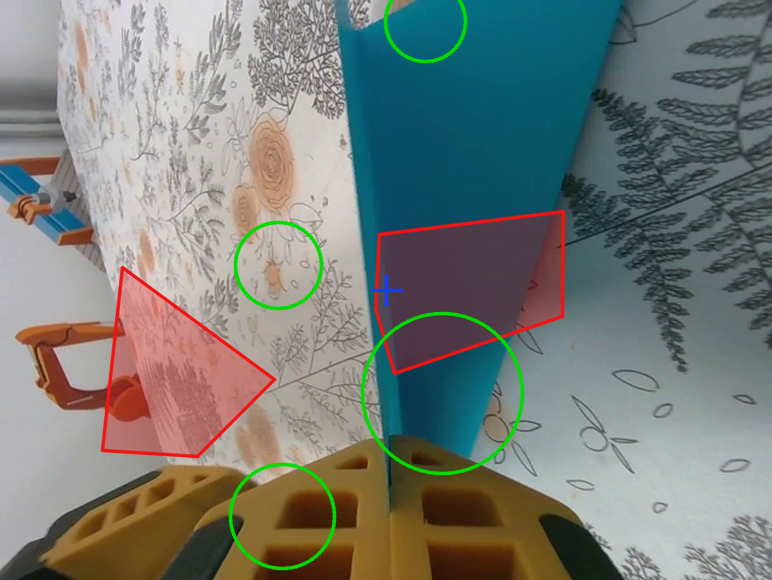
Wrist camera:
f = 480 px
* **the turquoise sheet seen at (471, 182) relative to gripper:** 2.1 centimetres right, 4.2 centimetres up, 5.4 centimetres forward
